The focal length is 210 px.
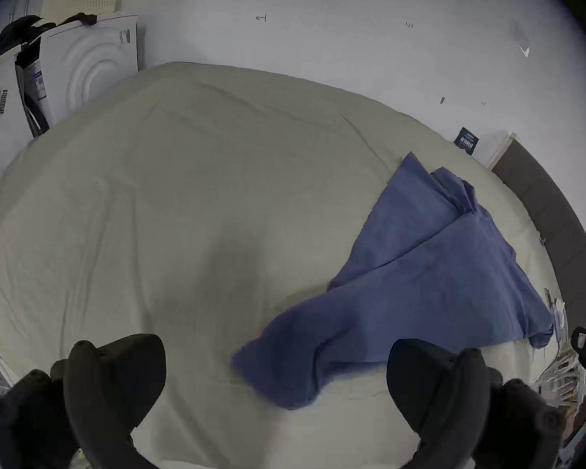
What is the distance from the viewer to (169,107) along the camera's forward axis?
12.69 inches

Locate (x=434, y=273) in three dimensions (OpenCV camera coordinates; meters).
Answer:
(0.175, 0.046, 0.216)

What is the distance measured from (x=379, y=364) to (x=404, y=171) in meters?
0.328

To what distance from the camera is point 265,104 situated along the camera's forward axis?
39.4 centimetres

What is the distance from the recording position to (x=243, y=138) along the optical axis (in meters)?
0.286

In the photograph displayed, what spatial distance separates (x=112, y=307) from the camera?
118 millimetres

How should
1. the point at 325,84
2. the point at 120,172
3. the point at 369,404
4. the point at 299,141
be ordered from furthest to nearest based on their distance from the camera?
1. the point at 325,84
2. the point at 299,141
3. the point at 120,172
4. the point at 369,404

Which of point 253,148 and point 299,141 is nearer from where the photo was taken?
point 253,148

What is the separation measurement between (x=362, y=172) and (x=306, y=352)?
26.5cm

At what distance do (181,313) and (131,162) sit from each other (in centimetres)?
22.3

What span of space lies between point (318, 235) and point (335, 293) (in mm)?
65

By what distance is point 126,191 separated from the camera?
0.186 m

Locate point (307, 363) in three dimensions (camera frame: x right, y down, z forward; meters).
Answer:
(0.011, 0.091, 0.128)

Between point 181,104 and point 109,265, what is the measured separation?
370 mm

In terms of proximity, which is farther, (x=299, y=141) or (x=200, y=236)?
(x=299, y=141)

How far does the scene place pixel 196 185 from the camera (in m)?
0.212

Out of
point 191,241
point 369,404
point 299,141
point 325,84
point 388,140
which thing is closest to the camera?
point 369,404

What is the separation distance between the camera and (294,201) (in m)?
0.230

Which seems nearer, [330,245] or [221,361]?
[221,361]

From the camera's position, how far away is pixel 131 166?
210 mm

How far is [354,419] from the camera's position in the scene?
0.113 m

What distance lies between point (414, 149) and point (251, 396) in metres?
0.601

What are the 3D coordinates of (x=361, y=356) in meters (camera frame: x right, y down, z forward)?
(0.056, 0.096, 0.141)
